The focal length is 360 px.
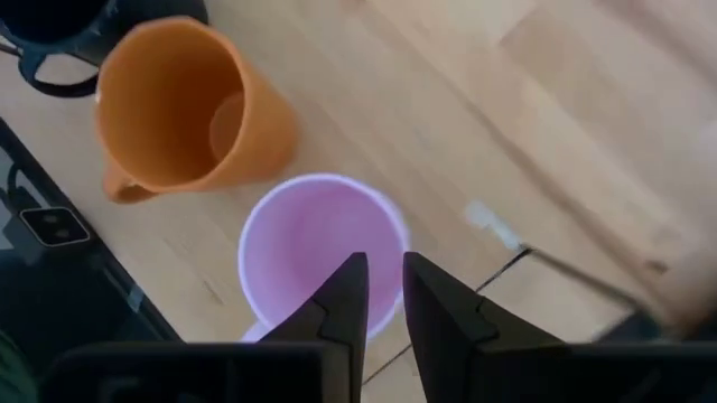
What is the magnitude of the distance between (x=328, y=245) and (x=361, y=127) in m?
0.106

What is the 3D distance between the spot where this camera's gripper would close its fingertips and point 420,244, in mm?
197

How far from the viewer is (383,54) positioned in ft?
0.992

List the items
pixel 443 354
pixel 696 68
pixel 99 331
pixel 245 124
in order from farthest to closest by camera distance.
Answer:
pixel 99 331 > pixel 696 68 > pixel 245 124 > pixel 443 354

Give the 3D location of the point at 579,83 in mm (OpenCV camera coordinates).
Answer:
(172, -93, 277)

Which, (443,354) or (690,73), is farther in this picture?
(690,73)

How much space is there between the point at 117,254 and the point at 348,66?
0.934ft

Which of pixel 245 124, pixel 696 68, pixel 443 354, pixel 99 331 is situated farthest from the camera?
pixel 99 331

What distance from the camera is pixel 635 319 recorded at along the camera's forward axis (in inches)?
10.78

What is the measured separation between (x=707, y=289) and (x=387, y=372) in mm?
250

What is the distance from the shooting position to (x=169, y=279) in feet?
1.123

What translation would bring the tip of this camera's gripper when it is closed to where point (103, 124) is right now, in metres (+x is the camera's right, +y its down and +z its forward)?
(-0.147, -0.061, 0.086)

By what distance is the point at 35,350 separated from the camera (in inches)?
14.65

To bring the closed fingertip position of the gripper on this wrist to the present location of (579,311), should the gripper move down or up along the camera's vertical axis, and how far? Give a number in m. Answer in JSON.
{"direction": "down", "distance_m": 0.066}

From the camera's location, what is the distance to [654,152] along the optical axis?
270 millimetres

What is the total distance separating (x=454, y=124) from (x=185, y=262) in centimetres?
27.1

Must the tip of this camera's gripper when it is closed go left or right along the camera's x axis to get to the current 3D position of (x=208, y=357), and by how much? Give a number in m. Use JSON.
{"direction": "left", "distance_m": 0.025}

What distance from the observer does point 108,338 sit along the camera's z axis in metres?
0.356

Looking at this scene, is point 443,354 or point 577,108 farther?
point 577,108

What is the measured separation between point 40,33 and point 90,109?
132 mm

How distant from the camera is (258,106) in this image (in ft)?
0.634

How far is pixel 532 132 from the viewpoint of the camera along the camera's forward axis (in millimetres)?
284

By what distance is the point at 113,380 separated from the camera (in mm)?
35

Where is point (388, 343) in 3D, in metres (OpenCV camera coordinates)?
(0.027, 0.118, 0.307)

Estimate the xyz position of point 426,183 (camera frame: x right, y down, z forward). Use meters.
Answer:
(0.057, -0.017, 0.299)

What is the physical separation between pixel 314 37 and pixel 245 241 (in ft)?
0.683

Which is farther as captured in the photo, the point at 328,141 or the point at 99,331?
the point at 99,331
